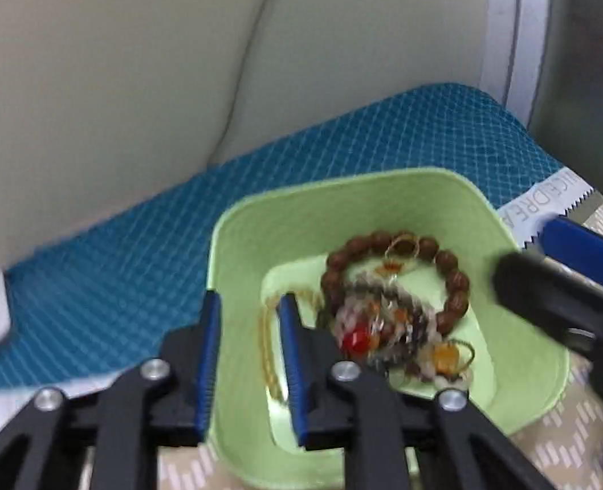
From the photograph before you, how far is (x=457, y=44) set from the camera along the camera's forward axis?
1.173ft

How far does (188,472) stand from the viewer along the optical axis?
0.156 m

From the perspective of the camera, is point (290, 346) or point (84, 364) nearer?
point (290, 346)

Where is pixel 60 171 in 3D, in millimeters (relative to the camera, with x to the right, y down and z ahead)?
(-198, -60, 237)

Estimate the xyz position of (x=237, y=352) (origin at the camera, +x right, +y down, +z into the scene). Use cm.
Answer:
(-3.2, 5.7, 17.6)

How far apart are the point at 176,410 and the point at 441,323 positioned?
16.4 cm

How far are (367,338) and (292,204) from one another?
0.097 m

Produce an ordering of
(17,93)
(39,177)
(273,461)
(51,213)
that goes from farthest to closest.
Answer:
(51,213), (39,177), (17,93), (273,461)

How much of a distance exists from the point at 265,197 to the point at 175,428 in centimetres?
17.0

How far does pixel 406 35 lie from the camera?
317 mm

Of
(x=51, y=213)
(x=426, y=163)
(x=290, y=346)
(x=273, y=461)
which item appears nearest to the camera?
(x=290, y=346)

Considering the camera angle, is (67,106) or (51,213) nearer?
(67,106)

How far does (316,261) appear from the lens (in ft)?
0.809

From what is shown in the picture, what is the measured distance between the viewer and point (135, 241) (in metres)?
0.270

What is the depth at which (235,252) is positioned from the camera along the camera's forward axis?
21.5 cm

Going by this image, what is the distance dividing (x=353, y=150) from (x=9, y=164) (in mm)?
306

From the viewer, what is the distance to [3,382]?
0.604ft

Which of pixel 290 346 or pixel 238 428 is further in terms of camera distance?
pixel 238 428

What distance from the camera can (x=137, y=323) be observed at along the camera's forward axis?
22.3 cm

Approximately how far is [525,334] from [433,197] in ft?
0.365

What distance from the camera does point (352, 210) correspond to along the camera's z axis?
235 mm

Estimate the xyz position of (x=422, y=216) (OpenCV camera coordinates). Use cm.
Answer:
(8.6, -1.9, 23.8)
